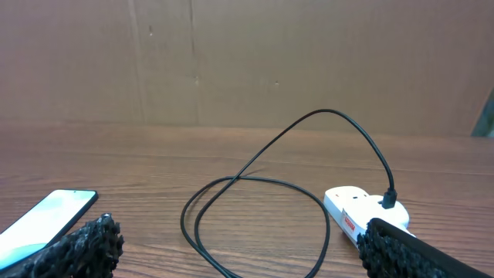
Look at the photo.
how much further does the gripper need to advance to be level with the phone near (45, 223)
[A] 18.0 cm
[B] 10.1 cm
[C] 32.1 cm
A

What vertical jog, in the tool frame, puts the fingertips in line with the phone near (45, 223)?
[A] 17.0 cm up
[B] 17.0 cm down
B

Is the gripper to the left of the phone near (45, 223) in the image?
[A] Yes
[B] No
B

